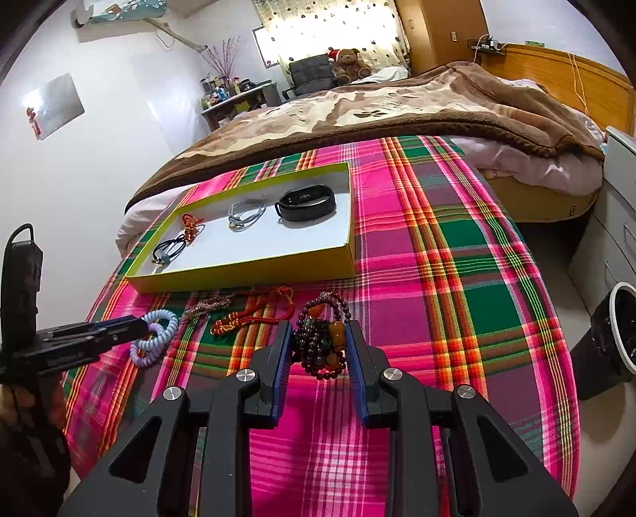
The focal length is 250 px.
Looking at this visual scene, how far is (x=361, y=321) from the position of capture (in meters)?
0.162

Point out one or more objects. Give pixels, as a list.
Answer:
- bead bracelet (322, 342)

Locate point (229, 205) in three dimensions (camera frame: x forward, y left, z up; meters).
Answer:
(0.325, 0.122, 0.087)

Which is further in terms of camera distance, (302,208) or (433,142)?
(433,142)

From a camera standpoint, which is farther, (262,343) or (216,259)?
(216,259)

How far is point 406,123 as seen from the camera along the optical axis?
45.2cm

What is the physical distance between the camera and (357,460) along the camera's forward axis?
0.100m

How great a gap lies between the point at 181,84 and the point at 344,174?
2.535 meters

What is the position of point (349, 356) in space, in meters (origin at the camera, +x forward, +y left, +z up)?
(0.096, -0.014, -0.037)

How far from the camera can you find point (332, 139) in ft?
1.659

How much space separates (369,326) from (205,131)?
2.657 metres

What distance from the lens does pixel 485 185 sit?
0.726 ft

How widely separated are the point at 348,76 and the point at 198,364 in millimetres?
2576

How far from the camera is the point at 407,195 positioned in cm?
24.4

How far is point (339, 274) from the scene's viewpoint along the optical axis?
187 mm

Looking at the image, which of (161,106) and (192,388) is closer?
(192,388)

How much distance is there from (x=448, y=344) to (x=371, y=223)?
0.447ft

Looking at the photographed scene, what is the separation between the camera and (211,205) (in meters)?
0.328
